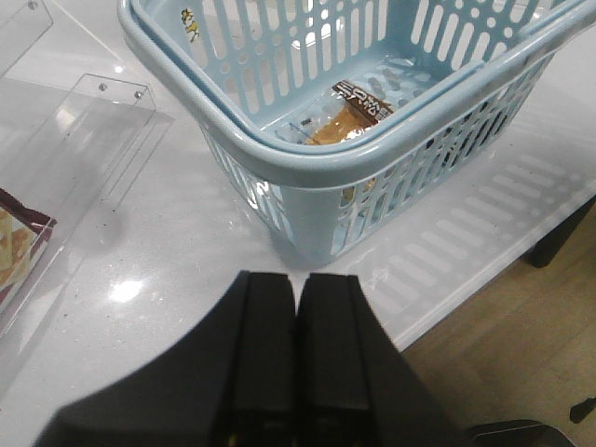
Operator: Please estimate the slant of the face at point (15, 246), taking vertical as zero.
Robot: 16°
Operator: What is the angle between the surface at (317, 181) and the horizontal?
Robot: 82°
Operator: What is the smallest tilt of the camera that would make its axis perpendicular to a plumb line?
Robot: 59°
